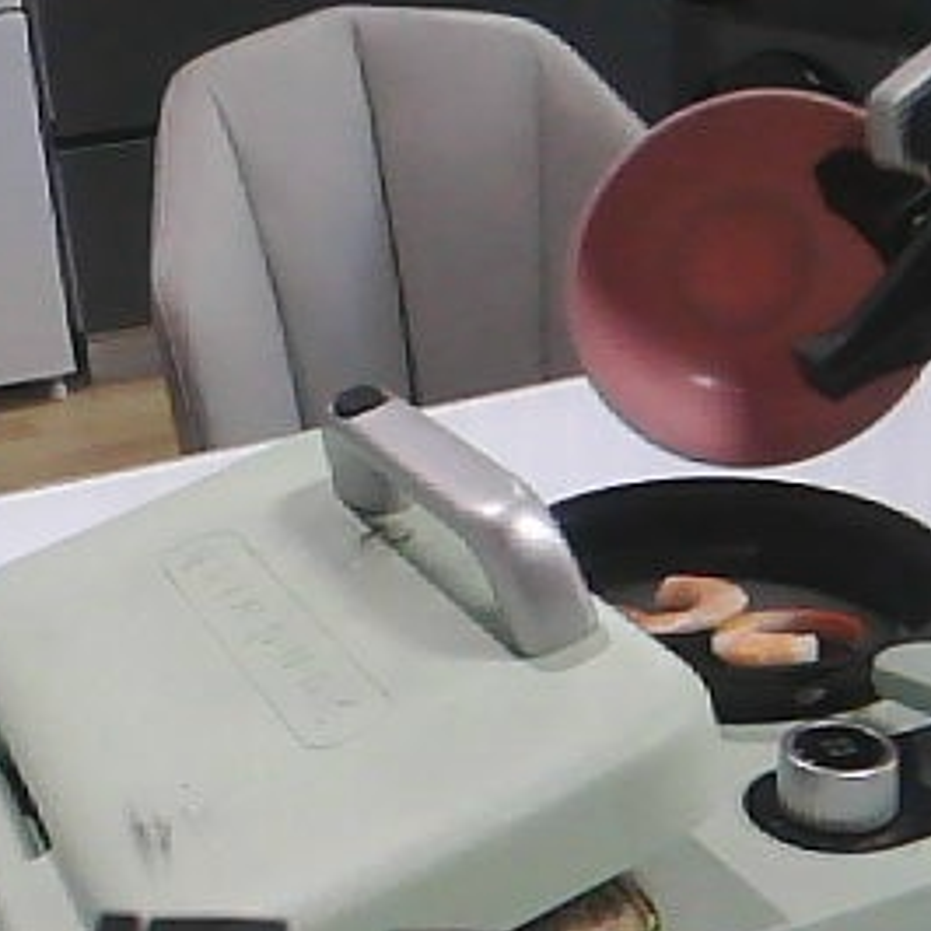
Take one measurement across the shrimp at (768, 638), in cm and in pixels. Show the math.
Physical size ≈ 5.3 cm
Edges: (712, 638), (866, 638)
Apparent size = 866 - 712 = 154 px
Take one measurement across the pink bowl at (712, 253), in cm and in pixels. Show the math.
Physical size ≈ 12.8 cm
Edges: (691, 109), (768, 465)
Apparent size = √((768 - 691)² + (465 - 109)²) = 364 px
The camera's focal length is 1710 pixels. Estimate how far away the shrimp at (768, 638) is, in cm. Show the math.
Distance from the camera = focal length · physical size / apparent size = 1710 · 5.3 / 154 = 58.9 cm
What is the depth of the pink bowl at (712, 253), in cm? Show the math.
Distance from the camera = focal length · physical size / apparent size = 1710 · 12.8 / 364 = 60.1 cm
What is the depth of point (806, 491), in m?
0.67
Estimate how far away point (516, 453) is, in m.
0.94
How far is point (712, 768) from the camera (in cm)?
42.8
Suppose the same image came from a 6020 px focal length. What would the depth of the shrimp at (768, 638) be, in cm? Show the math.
Distance from the camera = focal length · physical size / apparent size = 6020 · 5.3 / 154 = 207.2 cm
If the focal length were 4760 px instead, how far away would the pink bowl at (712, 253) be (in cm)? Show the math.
Distance from the camera = focal length · physical size / apparent size = 4760 · 12.8 / 364 = 167.4 cm
